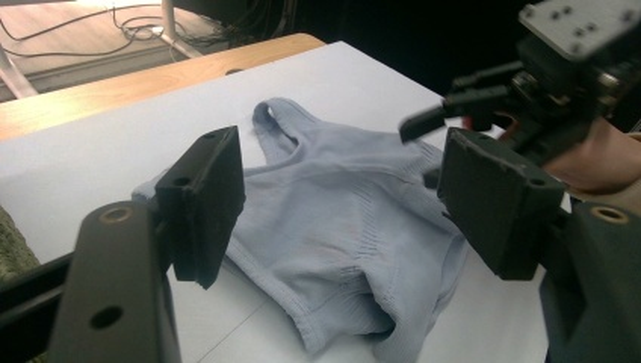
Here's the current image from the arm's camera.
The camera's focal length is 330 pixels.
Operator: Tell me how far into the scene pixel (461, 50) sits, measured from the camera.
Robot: about 1.220 m
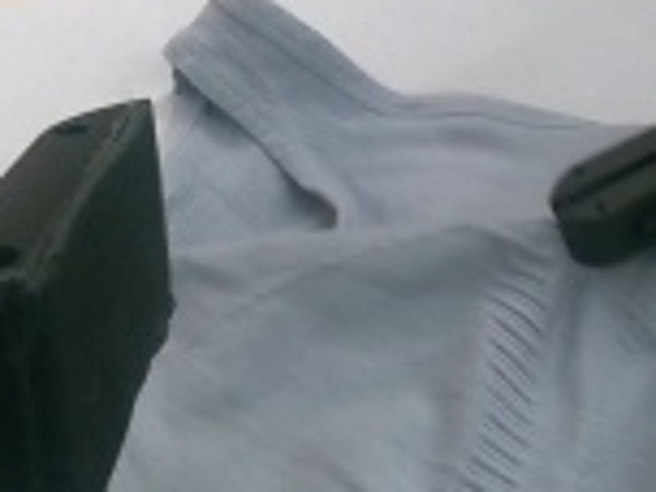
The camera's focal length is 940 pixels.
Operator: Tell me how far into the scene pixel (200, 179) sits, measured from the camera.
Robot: about 0.389 m
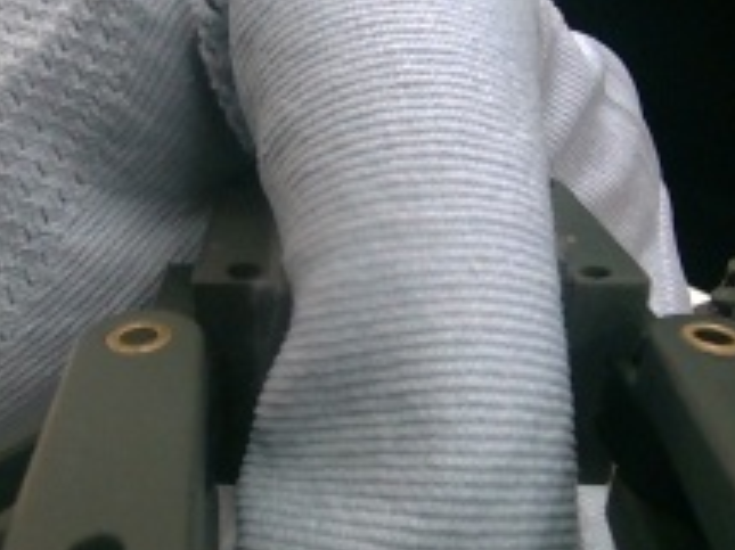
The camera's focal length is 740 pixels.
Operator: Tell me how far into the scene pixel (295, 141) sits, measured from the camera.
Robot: about 0.086 m
